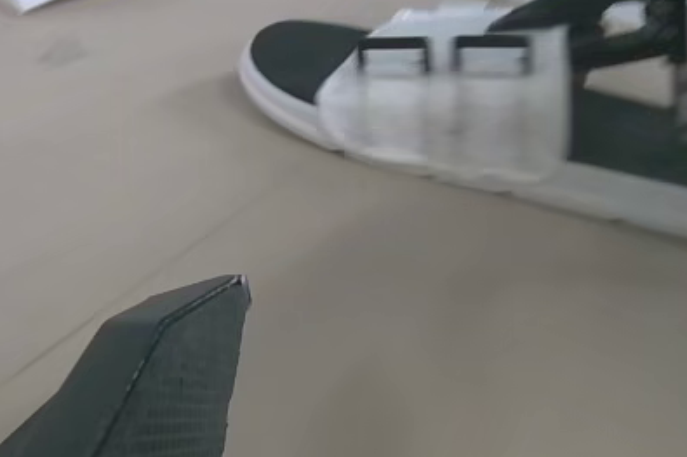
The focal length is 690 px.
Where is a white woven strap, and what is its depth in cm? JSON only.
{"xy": [472, 110], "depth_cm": 27.8}
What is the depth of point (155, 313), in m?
0.08
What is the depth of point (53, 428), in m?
0.06
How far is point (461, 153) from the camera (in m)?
0.29
